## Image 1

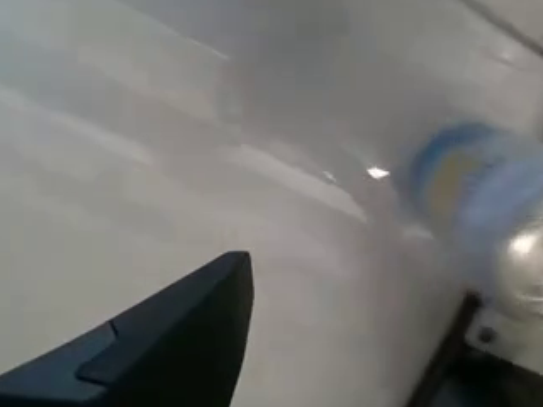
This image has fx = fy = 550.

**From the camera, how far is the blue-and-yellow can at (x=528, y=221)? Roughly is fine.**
That's 18 cm.

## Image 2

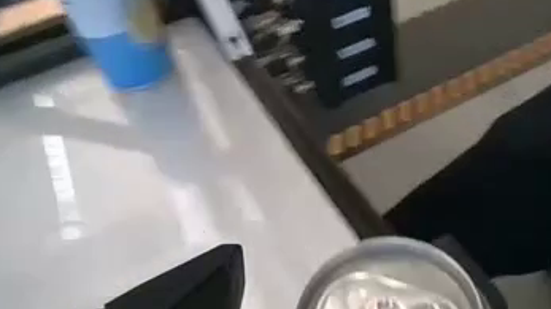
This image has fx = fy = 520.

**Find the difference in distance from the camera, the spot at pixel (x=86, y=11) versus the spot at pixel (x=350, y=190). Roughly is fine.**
The spot at pixel (x=86, y=11) is 9 cm farther back.

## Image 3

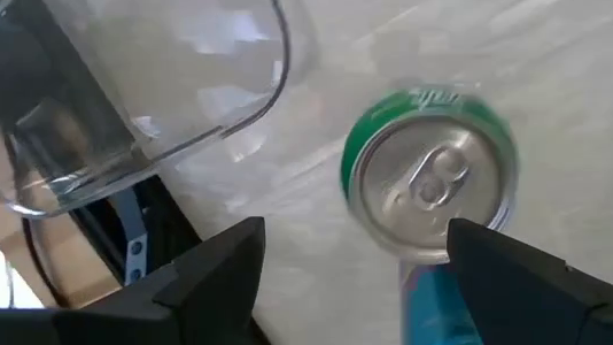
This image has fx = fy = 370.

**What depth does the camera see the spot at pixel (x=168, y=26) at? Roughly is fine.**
Maybe 25 cm.

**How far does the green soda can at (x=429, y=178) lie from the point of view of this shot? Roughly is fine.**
12 cm from the camera.

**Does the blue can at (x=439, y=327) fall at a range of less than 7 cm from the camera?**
no

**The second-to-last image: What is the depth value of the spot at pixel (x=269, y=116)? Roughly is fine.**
Approximately 42 cm.

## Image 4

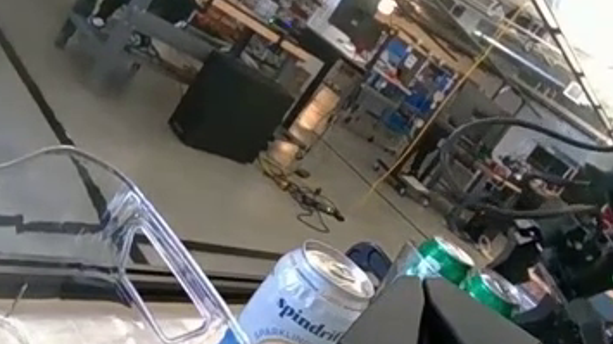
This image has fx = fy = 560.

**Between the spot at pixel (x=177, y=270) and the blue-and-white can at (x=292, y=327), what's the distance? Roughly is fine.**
I get 8 cm.

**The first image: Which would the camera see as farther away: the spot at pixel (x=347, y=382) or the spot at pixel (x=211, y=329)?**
The spot at pixel (x=347, y=382) is deeper.

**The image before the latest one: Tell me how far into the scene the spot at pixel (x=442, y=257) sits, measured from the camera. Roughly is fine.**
It's 13 cm away.

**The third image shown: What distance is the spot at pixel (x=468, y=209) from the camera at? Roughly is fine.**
I'd estimate 12 cm.

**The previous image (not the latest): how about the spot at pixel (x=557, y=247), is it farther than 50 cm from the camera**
no

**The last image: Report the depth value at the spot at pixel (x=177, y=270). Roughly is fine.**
The depth is 29 cm.

